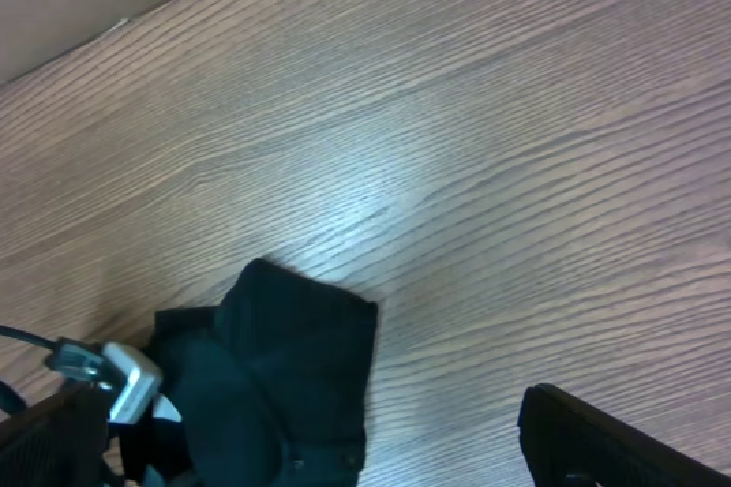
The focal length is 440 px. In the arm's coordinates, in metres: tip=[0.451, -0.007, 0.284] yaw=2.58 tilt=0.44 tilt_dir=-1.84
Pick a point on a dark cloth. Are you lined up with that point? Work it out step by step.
Dark cloth: pixel (263, 356)
Spot straight below the gripper: (359, 282)
Error right in the picture ≈ -0.072 m
Error up in the picture ≈ -0.055 m
Picture right, in the arm's axes = (cos(yaw), sin(yaw)) = (cos(2.58), sin(2.58)) = (-0.846, 0.533)
Picture up, in the arm's axes = (-sin(yaw), cos(yaw)) = (-0.533, -0.846)
Move = error right × picture right + error up × picture up = -0.072 × (-0.846, 0.533) + (-0.055) × (-0.533, -0.846) = (0.090, 0.008) m
Goal = tip + move = (0.451, -0.007) + (0.090, 0.008) = (0.541, 0.001) m
Length of the move = √(0.090² + 0.008²) = 0.090 m
Lined up (within 0.02 m)? 0.090 ≥ 0.02, so no
